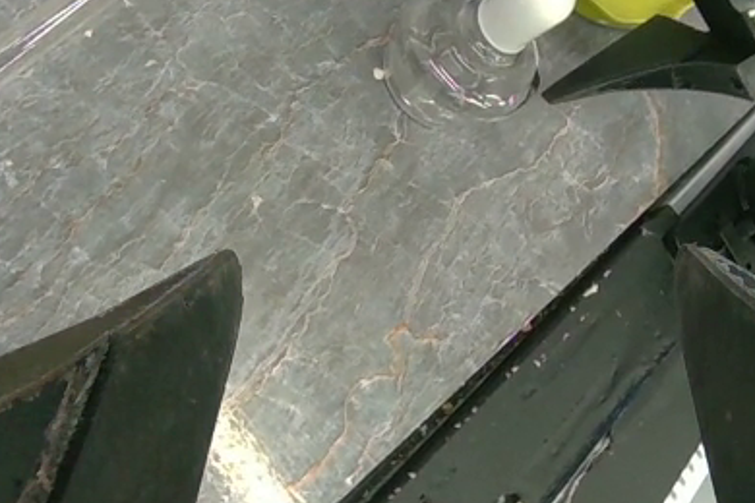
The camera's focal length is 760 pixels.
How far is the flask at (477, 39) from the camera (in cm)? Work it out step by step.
Real span ≈ 7.2 cm
Edge pixels: (406, 5), (537, 68)
Apparent span = sqrt((537 - 406)^2 + (68 - 5)^2) = 145 px
Distance from the camera = focal length * real span / apparent span = 760 * 7.2 / 145 = 37.7 cm
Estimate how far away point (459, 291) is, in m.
0.377
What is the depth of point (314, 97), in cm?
36.3
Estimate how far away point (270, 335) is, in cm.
31.6
